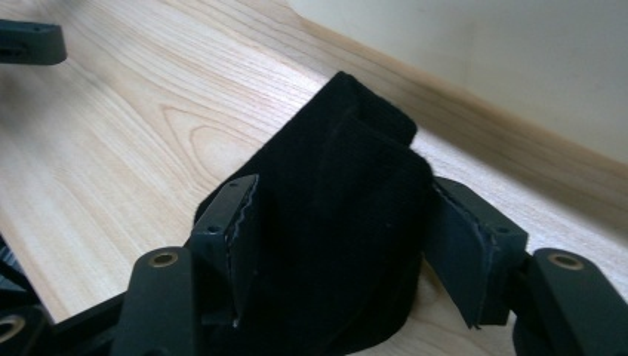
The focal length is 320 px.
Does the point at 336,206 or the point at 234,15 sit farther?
the point at 234,15

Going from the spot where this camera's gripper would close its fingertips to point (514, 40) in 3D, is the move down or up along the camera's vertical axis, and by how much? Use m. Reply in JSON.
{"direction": "up", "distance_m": 0.044}

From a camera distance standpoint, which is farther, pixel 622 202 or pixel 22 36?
pixel 22 36

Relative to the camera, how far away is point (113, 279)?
0.166 m

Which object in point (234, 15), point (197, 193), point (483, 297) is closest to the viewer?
point (483, 297)

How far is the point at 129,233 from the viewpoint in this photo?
0.171 m

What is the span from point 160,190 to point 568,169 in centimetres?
18.2

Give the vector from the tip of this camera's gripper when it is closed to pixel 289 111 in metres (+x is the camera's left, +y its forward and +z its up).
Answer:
(0.021, 0.046, 0.039)

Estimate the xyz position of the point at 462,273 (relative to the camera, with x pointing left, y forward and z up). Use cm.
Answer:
(-3.5, 7.5, -2.2)

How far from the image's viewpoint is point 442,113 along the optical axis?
0.134 metres

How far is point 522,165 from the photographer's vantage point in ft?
0.391

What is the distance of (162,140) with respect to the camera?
181mm

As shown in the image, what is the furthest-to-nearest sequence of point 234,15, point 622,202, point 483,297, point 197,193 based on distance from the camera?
1. point 234,15
2. point 197,193
3. point 622,202
4. point 483,297

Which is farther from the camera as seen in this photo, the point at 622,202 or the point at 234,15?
the point at 234,15

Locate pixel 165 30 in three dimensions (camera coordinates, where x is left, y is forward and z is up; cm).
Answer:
(9.5, 20.5, 9.4)

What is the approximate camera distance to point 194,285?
60 millimetres

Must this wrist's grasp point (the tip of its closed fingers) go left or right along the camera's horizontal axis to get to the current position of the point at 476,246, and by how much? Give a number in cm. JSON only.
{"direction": "right", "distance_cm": 2.7}

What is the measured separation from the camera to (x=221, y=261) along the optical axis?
6.9cm

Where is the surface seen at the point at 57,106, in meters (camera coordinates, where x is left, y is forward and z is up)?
(0.178, 0.222, 0.050)

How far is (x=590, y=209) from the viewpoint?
109mm

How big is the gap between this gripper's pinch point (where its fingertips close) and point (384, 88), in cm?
6.2

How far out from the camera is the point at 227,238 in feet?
0.231

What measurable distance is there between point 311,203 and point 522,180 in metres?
0.082

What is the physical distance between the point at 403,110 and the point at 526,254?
0.085m

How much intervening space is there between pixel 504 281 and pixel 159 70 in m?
0.207

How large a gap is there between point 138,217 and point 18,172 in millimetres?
117

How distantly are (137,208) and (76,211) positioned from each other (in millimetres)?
47
